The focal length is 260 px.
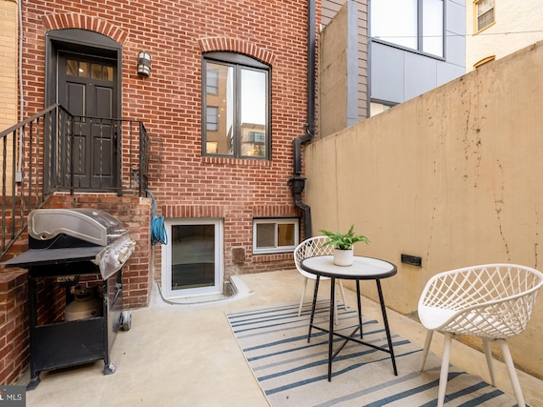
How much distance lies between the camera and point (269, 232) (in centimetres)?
444

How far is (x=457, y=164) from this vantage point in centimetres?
232

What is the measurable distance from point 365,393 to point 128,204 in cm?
268

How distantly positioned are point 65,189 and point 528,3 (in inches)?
435

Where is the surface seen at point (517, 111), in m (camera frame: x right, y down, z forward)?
(1.76, -0.66, 1.93)

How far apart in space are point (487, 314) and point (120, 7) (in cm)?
509

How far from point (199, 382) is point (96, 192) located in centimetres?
271

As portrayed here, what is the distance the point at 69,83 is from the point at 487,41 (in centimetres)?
1030

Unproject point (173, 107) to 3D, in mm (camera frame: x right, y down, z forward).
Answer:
(-1433, -1402, 3799)

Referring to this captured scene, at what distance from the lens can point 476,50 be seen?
25.9ft

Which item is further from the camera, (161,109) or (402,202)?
(161,109)

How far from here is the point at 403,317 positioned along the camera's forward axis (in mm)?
2736

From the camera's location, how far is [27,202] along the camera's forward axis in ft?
9.51

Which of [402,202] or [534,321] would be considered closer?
[534,321]

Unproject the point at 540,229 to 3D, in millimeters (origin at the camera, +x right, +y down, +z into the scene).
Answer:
(1788, 171, 1800)

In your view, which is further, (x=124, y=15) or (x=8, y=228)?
(x=124, y=15)

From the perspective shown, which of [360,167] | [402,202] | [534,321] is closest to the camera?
[534,321]

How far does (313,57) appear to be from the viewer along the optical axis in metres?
4.58

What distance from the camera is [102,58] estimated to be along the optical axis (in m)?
3.63

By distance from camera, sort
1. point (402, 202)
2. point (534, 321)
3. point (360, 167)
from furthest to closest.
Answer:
point (360, 167)
point (402, 202)
point (534, 321)

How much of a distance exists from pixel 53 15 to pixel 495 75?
16.0 feet

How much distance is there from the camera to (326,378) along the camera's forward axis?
1789 millimetres

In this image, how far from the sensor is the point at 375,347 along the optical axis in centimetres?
198
